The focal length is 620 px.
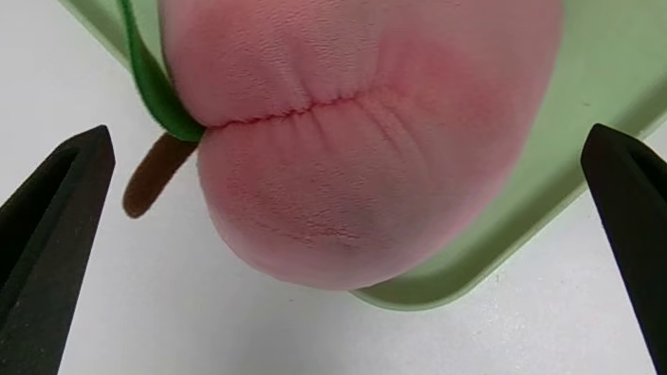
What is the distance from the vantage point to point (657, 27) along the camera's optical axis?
0.228m

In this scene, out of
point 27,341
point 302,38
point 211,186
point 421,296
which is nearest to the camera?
point 27,341

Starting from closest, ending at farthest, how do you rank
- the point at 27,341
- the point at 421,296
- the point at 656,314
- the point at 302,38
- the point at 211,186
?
the point at 27,341, the point at 656,314, the point at 302,38, the point at 211,186, the point at 421,296

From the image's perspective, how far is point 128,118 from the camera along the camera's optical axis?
0.768 feet

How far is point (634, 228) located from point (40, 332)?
0.098 m

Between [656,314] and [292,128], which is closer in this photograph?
[656,314]

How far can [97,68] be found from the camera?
0.230 m

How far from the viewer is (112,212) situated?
0.241 m

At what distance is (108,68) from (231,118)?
0.103 m

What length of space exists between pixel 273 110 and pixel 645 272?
8.5 cm

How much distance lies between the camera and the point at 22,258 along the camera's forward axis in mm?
87

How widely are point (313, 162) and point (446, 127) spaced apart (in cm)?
3.4

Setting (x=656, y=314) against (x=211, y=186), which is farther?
(x=211, y=186)

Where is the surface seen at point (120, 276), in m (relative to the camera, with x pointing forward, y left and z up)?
(0.245, 0.087, -0.036)

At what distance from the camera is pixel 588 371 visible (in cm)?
25.1

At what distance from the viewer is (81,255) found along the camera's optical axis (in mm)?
106

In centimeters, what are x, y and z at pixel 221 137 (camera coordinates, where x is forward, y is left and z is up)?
(15.5, 2.9, 1.3)

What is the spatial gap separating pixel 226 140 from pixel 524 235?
0.422 feet

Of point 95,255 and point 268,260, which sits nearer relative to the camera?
point 268,260

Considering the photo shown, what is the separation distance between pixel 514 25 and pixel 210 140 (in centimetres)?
8.6

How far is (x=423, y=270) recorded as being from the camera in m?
0.244

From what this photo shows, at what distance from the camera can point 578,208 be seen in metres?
0.241

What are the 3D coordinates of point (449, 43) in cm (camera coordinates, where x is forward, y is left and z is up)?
(15.1, -2.8, 3.5)
